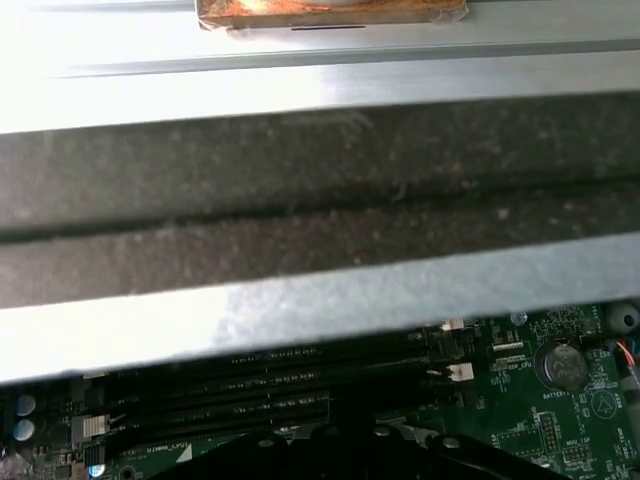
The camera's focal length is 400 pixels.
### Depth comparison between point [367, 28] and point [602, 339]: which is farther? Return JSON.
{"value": "point [367, 28]"}

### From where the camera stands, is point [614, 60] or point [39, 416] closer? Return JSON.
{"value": "point [39, 416]"}

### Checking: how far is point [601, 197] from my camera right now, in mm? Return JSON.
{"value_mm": 34}

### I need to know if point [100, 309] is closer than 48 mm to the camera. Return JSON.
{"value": true}

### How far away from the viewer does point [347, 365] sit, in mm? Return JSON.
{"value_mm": 172}

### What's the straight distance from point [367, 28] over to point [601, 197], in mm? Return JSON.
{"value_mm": 235}

